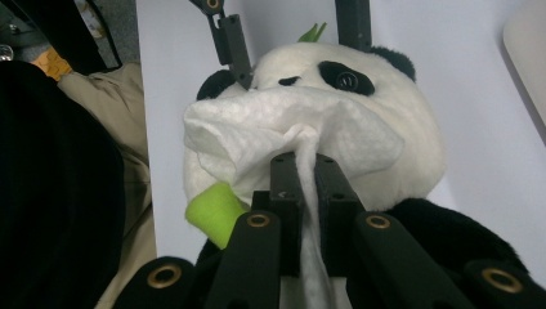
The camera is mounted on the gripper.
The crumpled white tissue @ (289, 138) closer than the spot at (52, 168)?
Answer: Yes
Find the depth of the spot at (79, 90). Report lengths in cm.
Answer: 34.1 cm, roughly.
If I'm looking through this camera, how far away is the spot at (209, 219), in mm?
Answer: 96 mm from the camera.
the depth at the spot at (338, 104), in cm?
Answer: About 9.7 cm.
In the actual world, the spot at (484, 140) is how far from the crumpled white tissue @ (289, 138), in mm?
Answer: Estimated: 204 mm.
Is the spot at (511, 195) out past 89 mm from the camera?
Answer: Yes
